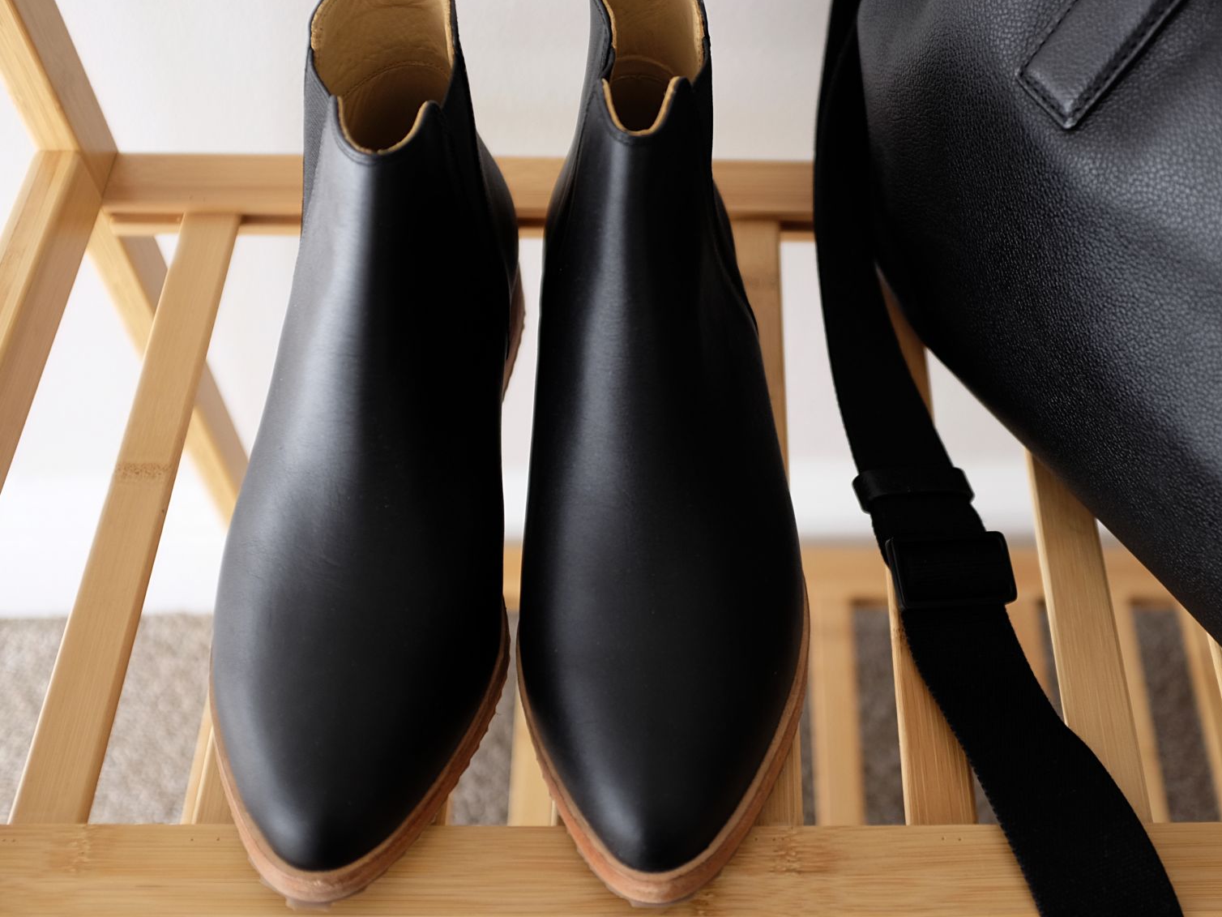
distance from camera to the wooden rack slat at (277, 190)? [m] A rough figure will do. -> 0.61 m
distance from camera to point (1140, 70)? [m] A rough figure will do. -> 0.45 m
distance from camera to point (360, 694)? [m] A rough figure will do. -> 0.43 m
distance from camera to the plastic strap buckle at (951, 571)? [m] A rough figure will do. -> 0.52 m
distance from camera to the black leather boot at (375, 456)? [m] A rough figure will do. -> 0.45 m
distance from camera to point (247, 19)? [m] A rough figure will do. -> 0.65 m
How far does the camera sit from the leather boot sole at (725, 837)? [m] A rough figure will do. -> 0.44 m
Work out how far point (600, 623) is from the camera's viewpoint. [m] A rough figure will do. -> 0.45 m
